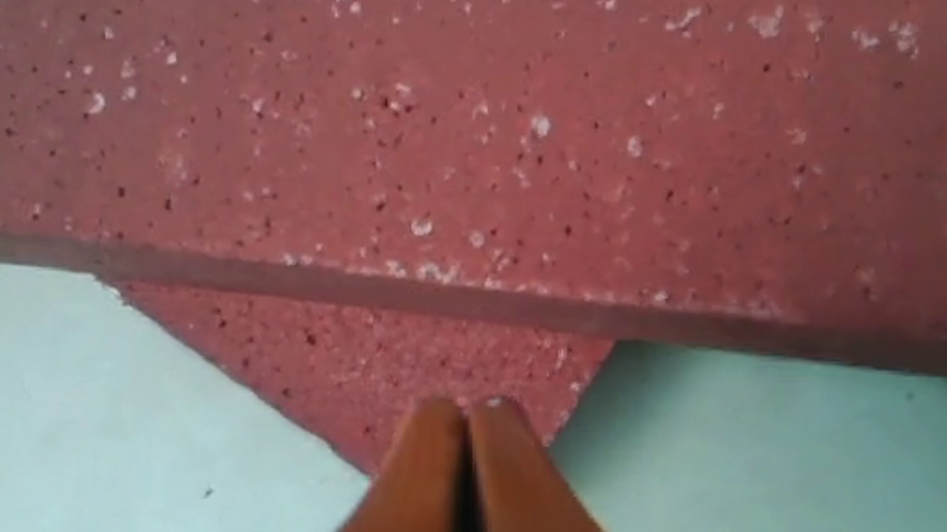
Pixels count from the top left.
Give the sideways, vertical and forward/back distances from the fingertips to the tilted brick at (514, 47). right by 0.010 metres, up by 0.042 metres, forward by 0.078 metres
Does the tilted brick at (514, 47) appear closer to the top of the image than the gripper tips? yes
